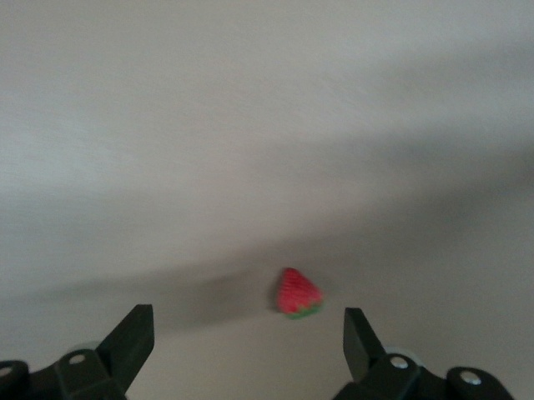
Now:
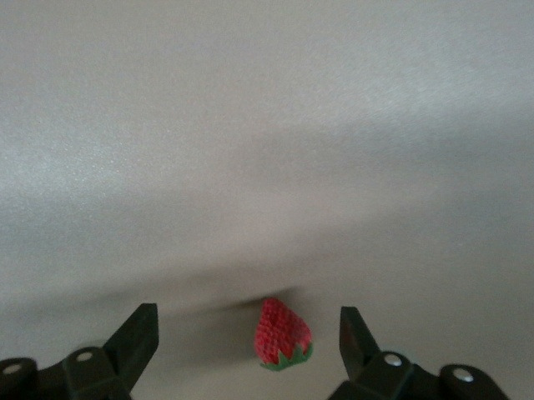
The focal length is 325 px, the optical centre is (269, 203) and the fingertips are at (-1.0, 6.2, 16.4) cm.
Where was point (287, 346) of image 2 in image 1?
[304, 301]
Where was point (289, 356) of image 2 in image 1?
[306, 308]
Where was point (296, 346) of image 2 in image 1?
[311, 301]
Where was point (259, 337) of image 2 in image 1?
[281, 294]
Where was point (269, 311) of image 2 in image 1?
[290, 276]
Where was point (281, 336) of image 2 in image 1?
[299, 294]
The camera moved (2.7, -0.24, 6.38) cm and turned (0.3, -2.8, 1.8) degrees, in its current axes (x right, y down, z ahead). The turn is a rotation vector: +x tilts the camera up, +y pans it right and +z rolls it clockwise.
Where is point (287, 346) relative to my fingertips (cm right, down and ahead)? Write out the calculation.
Same point in image 1: (304, 301)
Lens distortion: small
Without the rotation = (304, 301) rotated by (-0.3, 2.8, -1.8) degrees = (323, 302)
Shift in y = 302 - 346 = -44 px
Pixels from centre = 302 - 203 = 99 px
Depth = (focal length * move down - pixels from centre * move ahead) / shift = (325 * (-0.24) - 99 * 6.38) / (-44) = (-78 - 631.62) / (-44) = -709.62 / (-44) = 16.1 cm
Right of the camera = (x - centre x) * depth / focal length = (287 - 269) * 16.1 / 325 = 0.9 cm
Down from the camera = (y - centre y) * depth / focal length = (346 - 203) * 16.1 / 325 = 7.1 cm
From the fingertips = (right, down, depth) - fingertips = (0.9, 7.1, 16.1) - (-1.0, 6.2, 16.4) = (1.9, 0.9, -0.3) cm
If I closed now, would that point be between the fingertips? yes
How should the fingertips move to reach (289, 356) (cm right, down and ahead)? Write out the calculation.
Same point in image 1: (306, 308)
Lens distortion: small
Without the rotation = (306, 308) rotated by (-0.3, 2.8, -1.8) degrees = (326, 309)
Shift in y = 309 - 356 = -47 px
Pixels from centre = 309 - 203 = 106 px
Depth = (focal length * move down - pixels from centre * move ahead) / shift = (325 * (-0.24) - 106 * 6.38) / (-47) = (-78 - 676.28) / (-47) = -754.28 / (-47) = 16.0 cm
Right of the camera = (x - centre x) * depth / focal length = (289 - 269) * 16.0 / 325 = 1.0 cm
Down from the camera = (y - centre y) * depth / focal length = (356 - 203) * 16.0 / 325 = 7.5 cm
From the fingertips = (right, down, depth) - fingertips = (1.0, 7.5, 16.0) - (-1.0, 6.2, 16.4) = (2.0, 1.3, -0.4) cm
If I closed now, would that point be between the fingertips? maybe
